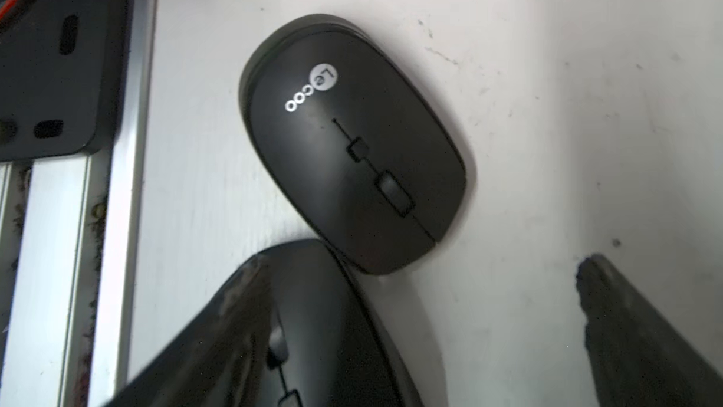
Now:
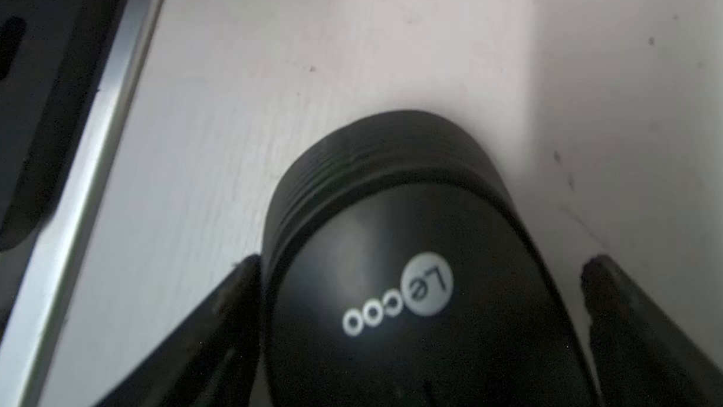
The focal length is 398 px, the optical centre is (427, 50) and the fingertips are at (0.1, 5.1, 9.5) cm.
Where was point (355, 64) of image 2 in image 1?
[287, 0]
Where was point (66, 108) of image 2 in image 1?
[114, 62]
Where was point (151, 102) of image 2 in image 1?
[164, 52]
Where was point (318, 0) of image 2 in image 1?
out of view
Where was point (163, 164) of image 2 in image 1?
[181, 84]
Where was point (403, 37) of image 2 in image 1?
out of view
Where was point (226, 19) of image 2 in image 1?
out of view
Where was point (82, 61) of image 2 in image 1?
[118, 31]
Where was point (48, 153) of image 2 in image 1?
[111, 85]
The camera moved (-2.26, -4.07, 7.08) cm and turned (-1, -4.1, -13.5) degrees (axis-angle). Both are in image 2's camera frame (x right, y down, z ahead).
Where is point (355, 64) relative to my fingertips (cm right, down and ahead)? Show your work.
Same point in image 1: (287, 0)
Lens distortion: small
With the camera's turn undone = (287, 0) rotated by (1, 4.1, 13.5) degrees = (334, -33)
Disparity in y = -33 - 64 = -97 px
Pixels from centre = -33 - 50 = -83 px
Depth = (focal length * move down - pixels from centre * move ahead) / disparity = (398 * (-4.07) - (-83) * 7.08) / (-97) = (-1619.86 - (-587.64)) / (-97) = -1032.22 / (-97) = 10.6 cm
Right of the camera = (x - centre x) * depth / focal length = (355 - 427) * 10.6 / 398 = -1.9 cm
Down from the camera = (y - centre y) * depth / focal length = (64 - 50) * 10.6 / 398 = 0.4 cm
Offset = (right, down, depth) - fingertips = (-1.9, 0.4, 10.6) - (0.1, 5.1, 9.5) = (-2.0, -4.7, 1.1) cm
Would closing now pinch that exact spot? no
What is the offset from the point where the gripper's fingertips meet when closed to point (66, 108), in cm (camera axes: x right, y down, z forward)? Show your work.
Same point in image 1: (114, 62)
Lens distortion: small
With the camera's turn undone = (114, 62) rotated by (1, 4.1, 13.5) degrees = (163, -12)
Disparity in y = -12 - 108 = -120 px
Pixels from centre = -12 - 50 = -62 px
Depth = (focal length * move down - pixels from centre * move ahead) / disparity = (398 * (-4.07) - (-62) * 7.08) / (-120) = (-1619.86 - (-438.96)) / (-120) = -1180.9 / (-120) = 9.8 cm
Right of the camera ~ -9.0 cm
Down from the camera ~ 1.3 cm
Offset = (right, down, depth) - fingertips = (-9.0, 1.3, 9.8) - (0.1, 5.1, 9.5) = (-9.1, -3.8, 0.3) cm
Would closing now pinch that exact spot? no
